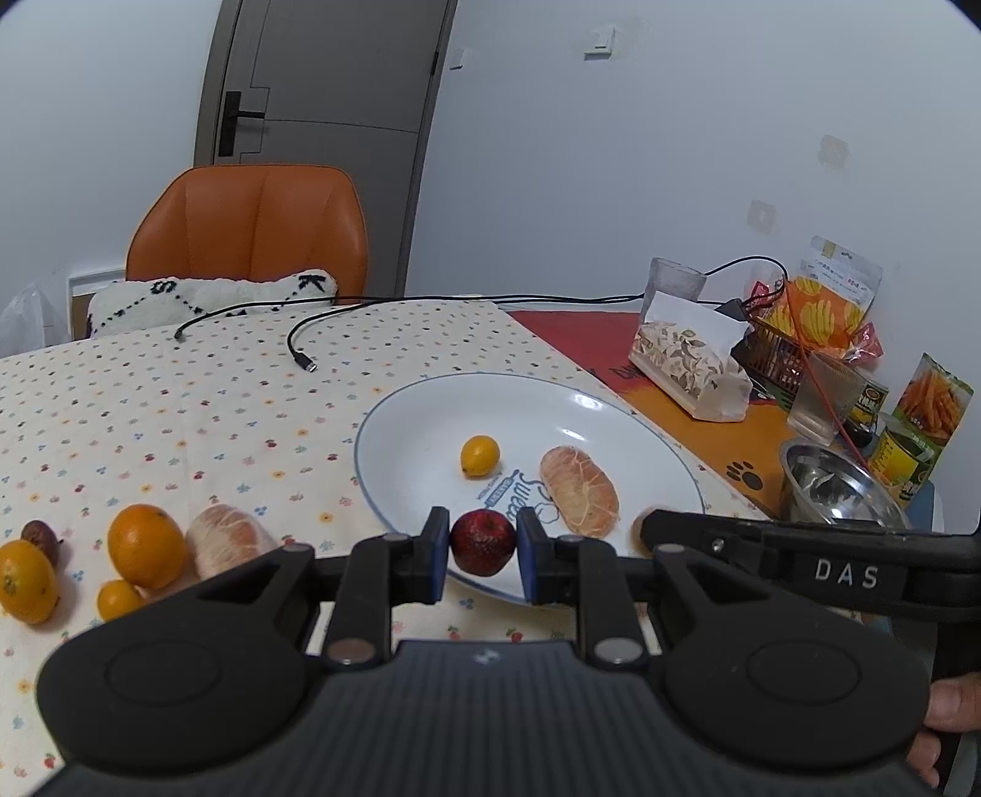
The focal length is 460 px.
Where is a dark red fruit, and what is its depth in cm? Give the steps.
Location: (482, 537)
Opposite edges: (483, 509), (483, 576)
Apparent span = 576 - 509 = 67 px
Physical span ≈ 2.2 cm
Distance from the camera = focal length * physical span / apparent span = 460 * 2.2 / 67 = 15.1 cm
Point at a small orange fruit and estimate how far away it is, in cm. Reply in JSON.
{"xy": [145, 541], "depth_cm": 15.3}
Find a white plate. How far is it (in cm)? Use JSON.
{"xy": [410, 441], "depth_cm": 28.4}
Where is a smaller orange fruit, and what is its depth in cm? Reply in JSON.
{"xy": [117, 599], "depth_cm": 13.4}
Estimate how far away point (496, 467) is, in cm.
29.9
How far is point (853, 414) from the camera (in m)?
0.53
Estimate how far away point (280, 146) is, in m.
1.29
